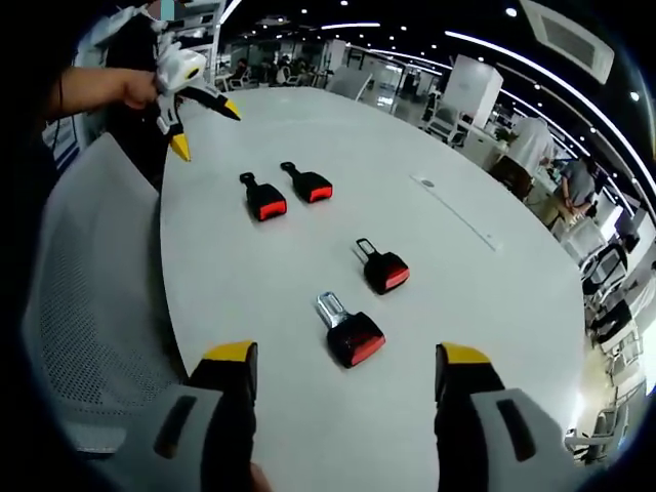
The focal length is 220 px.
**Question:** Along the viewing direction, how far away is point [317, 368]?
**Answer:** approx. 20.1 centimetres

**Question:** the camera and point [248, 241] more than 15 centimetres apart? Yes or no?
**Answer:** yes

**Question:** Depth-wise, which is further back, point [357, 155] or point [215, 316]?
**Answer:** point [357, 155]

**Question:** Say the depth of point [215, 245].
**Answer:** approx. 27.6 centimetres

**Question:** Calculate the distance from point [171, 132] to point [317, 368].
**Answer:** approx. 37.9 centimetres

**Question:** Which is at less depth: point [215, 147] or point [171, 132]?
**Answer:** point [171, 132]

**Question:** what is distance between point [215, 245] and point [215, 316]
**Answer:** approx. 10.9 centimetres

